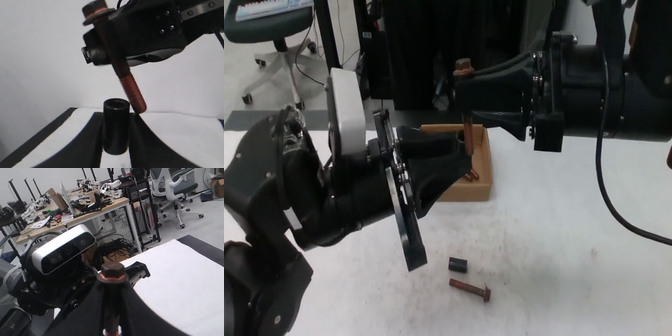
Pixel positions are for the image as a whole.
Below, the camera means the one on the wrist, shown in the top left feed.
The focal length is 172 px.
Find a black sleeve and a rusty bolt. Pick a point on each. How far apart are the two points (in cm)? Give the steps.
Black sleeve: at (116, 126), depth ≈ 10.7 cm
Rusty bolt: at (117, 62), depth ≈ 10.1 cm
Difference in the image plane ≈ 3.9 cm
Depth difference = 10.7 - 10.1 = 0.6 cm
Distance = √(difference in the image plane² + depth difference²) = √(3.9² + 0.6²) = 3.9 cm
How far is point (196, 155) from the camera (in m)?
0.48
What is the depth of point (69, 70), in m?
0.76
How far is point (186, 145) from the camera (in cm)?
52.4
